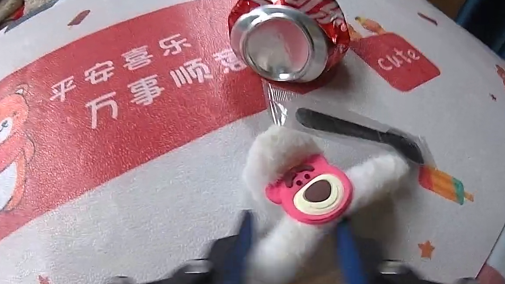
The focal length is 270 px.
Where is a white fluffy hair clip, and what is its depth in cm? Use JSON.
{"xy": [289, 171], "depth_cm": 11.7}
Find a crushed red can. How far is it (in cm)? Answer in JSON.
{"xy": [289, 29], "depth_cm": 15.5}
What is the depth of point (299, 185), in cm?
11.4
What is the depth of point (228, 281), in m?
0.070
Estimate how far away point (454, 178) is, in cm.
17.6
